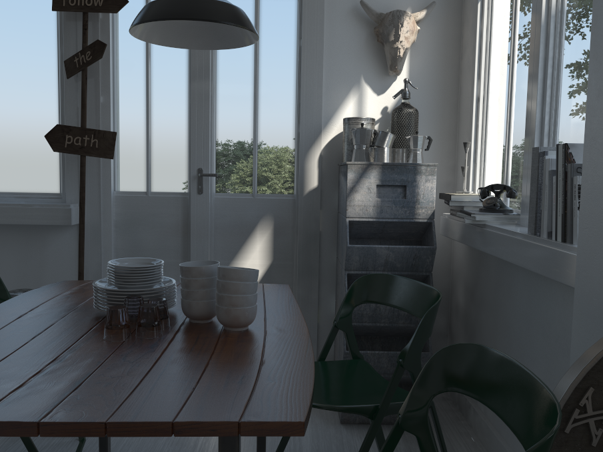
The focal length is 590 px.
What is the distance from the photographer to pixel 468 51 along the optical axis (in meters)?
3.75

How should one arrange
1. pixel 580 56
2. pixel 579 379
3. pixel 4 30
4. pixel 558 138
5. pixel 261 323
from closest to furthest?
pixel 579 379
pixel 261 323
pixel 580 56
pixel 558 138
pixel 4 30

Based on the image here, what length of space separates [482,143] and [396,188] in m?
0.66

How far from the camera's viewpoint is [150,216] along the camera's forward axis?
13.1 ft

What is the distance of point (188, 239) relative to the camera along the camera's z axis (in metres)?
4.02

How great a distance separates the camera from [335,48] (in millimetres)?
3883

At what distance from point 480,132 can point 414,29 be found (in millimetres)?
789

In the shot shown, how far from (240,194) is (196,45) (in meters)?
1.08

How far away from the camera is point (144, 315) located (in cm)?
1537

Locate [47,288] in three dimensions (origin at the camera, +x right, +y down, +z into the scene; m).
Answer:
(-1.12, 0.28, 2.58)

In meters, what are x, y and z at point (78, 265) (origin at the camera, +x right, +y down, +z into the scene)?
(-1.41, 0.25, 3.71)

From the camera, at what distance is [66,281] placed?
9.19 feet

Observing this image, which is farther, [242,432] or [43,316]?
[43,316]

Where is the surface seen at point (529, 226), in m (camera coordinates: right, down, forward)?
(0.91, 0.00, 2.38)

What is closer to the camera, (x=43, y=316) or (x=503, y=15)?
(x=43, y=316)

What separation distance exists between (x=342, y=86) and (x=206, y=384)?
2.82 metres

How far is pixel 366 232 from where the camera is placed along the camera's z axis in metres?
3.48

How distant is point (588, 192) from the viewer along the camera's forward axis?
72.7 inches

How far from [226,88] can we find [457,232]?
1793 millimetres

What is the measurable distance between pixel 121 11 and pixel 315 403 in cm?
295

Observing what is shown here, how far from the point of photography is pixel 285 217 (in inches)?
158

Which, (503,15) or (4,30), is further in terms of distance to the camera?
(4,30)

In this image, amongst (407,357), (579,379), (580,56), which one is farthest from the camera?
(580,56)
